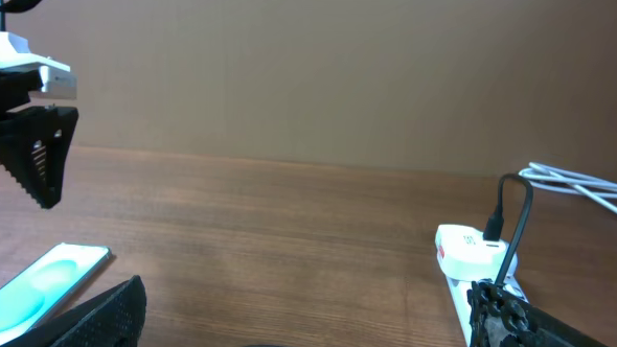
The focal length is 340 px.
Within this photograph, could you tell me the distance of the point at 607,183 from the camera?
0.571 metres

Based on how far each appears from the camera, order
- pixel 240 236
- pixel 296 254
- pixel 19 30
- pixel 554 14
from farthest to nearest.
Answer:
pixel 19 30 > pixel 554 14 > pixel 240 236 > pixel 296 254

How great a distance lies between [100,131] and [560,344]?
2.532ft

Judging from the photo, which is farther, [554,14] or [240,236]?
[554,14]

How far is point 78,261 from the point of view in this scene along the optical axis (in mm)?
365

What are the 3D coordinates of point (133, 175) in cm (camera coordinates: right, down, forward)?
(-29.9, 0.3, 57.7)

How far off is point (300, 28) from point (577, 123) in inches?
19.32

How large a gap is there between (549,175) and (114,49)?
797mm

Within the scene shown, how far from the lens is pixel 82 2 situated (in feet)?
1.875

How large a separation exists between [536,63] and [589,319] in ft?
1.273

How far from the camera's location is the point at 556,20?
50.4 centimetres

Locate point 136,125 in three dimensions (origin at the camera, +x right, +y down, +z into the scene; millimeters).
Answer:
(-335, -93, 658)

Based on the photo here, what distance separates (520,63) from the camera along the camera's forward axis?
1.756 ft

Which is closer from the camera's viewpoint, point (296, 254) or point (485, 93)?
point (296, 254)

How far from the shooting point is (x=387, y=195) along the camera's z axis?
1.772ft

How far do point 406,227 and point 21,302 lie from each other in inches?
16.92

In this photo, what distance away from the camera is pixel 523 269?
0.391m

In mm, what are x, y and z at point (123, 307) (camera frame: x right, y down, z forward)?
(-46, 34, 84)

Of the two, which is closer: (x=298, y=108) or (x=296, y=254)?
(x=296, y=254)

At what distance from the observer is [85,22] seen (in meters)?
0.585

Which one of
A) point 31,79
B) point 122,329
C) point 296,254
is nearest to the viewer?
point 122,329

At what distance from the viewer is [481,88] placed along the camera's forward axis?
558 millimetres

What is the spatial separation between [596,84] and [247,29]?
57.0 centimetres
